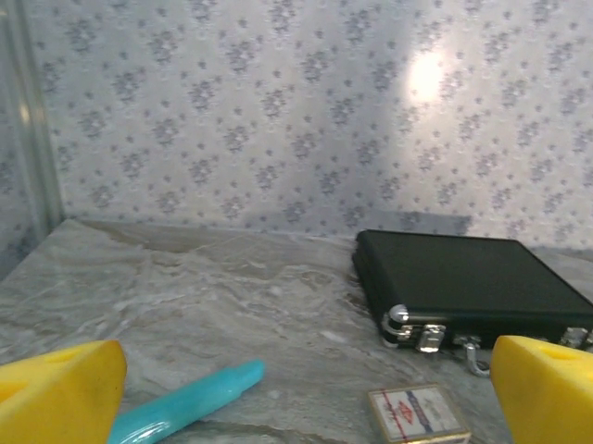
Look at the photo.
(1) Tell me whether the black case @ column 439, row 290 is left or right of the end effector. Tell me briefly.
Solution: My answer: right.
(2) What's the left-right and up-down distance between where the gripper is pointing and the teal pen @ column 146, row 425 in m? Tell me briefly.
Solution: Jog 0.132m to the left and 0.212m down.
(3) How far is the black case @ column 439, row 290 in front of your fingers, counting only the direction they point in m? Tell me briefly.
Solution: 0.316m or so.
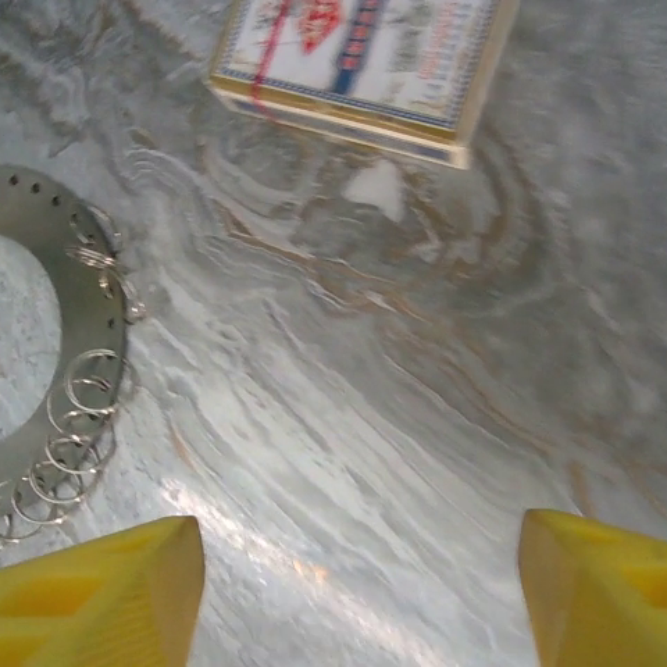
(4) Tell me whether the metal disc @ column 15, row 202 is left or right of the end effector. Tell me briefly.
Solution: My answer: left.
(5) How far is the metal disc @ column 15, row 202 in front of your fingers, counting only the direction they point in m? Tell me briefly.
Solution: 0.147m or so.
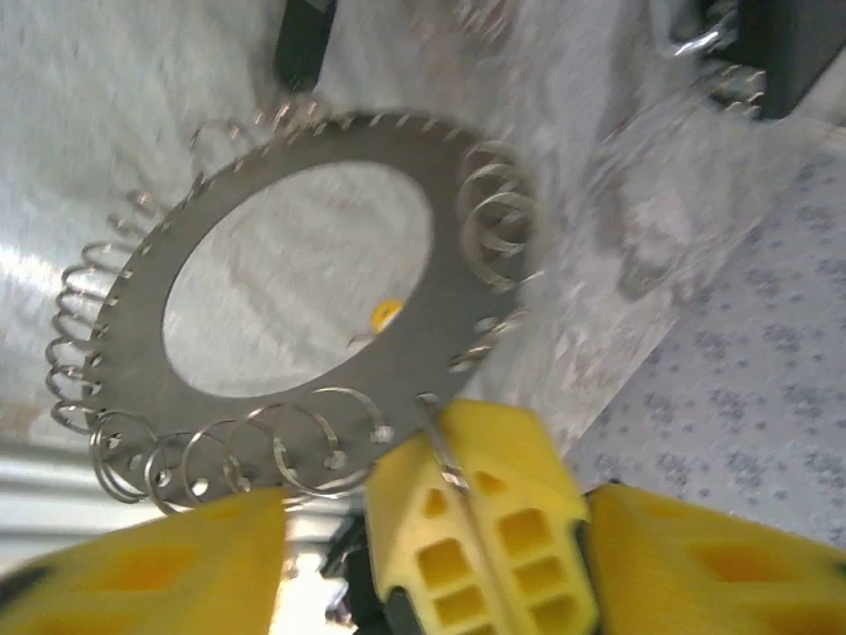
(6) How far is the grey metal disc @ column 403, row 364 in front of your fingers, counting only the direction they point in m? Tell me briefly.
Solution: 0.032m or so.
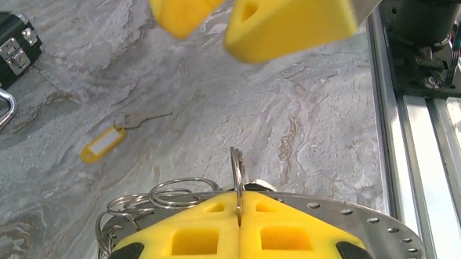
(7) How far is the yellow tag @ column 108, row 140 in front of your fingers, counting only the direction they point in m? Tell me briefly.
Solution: 0.192m or so.
